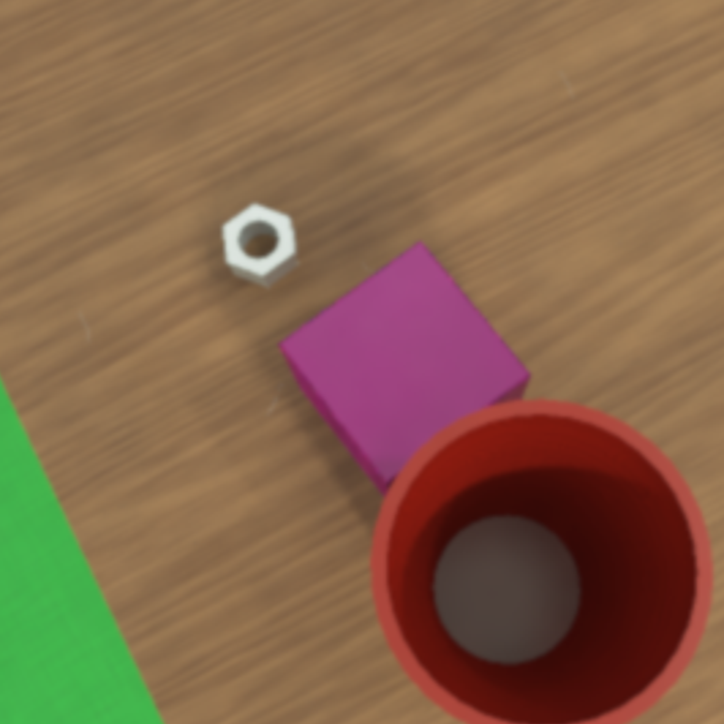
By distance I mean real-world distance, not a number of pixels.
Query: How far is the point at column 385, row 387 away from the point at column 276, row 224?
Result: about 7.6 centimetres
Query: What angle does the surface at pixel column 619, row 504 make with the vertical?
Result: about 7 degrees
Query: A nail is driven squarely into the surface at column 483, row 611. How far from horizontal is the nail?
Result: about 90 degrees
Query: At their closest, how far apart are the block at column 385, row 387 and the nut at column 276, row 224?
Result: about 3.1 centimetres
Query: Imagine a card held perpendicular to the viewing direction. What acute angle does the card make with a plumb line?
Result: about 73 degrees
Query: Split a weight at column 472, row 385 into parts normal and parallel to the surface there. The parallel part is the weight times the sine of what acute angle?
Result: about 0 degrees
